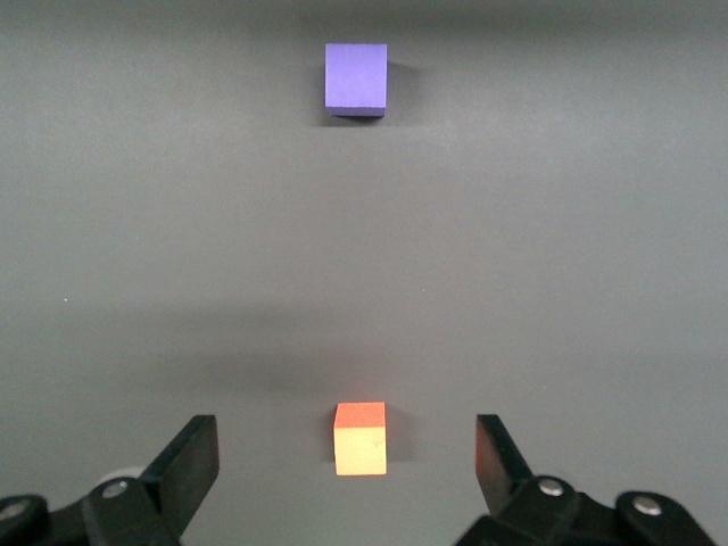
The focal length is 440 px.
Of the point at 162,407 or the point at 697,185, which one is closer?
the point at 697,185

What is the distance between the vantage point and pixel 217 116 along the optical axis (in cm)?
49.9

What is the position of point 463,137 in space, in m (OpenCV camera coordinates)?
(0.109, -0.156, 0.496)

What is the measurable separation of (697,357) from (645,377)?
0.07m

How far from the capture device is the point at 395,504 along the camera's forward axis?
593 mm

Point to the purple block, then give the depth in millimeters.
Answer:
(356, 77), 432 millimeters

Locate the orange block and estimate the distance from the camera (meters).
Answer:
[358,438], 0.512 meters

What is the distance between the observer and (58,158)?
20.18 inches

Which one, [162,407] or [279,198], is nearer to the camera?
[279,198]

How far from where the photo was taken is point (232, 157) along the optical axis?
0.51 metres

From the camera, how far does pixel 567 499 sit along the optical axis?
99 mm

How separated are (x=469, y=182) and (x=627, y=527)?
0.45 m

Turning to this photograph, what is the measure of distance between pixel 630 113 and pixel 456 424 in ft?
1.39

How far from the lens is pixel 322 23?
47.6cm

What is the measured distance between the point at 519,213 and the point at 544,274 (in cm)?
8.1

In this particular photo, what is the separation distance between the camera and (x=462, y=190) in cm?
50.8

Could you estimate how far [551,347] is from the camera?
0.54 meters

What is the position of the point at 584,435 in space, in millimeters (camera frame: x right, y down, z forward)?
(282, 208, 566)
